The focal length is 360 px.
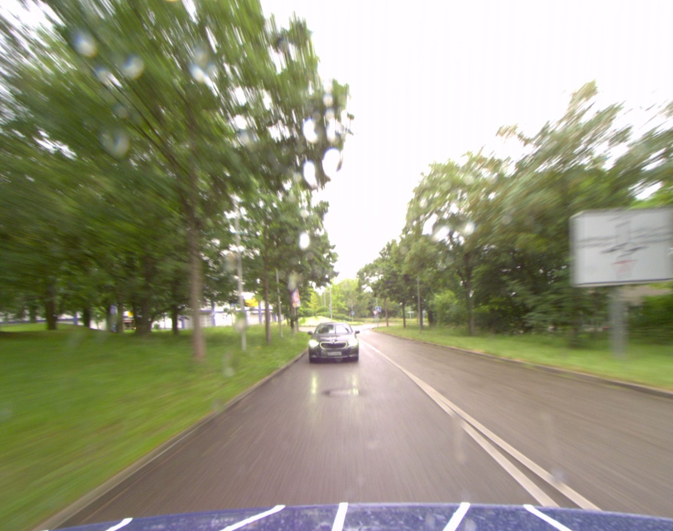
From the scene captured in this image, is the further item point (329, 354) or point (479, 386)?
point (329, 354)

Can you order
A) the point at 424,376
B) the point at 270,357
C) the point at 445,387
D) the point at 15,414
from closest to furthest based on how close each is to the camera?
the point at 15,414 < the point at 445,387 < the point at 424,376 < the point at 270,357

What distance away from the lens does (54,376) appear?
304 inches

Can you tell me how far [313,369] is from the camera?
39.8 feet

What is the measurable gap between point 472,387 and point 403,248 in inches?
735

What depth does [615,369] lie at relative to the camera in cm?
768

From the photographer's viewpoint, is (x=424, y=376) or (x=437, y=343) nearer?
(x=424, y=376)

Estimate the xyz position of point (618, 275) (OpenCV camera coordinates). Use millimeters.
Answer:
(7628, 293, 9643)

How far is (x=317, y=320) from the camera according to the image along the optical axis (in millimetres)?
69250

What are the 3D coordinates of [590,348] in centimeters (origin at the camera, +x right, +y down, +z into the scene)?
(964, 316, 1312)

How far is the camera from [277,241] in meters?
19.7

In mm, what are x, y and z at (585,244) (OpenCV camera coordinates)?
(6783, -531, 9856)

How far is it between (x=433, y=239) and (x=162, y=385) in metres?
19.2

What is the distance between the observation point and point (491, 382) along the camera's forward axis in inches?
321

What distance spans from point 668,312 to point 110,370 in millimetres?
26381

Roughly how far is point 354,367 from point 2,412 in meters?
8.49

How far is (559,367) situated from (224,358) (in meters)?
10.6

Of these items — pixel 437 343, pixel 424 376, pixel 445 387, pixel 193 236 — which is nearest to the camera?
pixel 445 387

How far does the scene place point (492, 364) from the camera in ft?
37.4

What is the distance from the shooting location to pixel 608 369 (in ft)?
26.4

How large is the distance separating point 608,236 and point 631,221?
702 mm

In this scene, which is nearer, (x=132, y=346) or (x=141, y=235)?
(x=141, y=235)

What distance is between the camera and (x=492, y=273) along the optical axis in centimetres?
3026
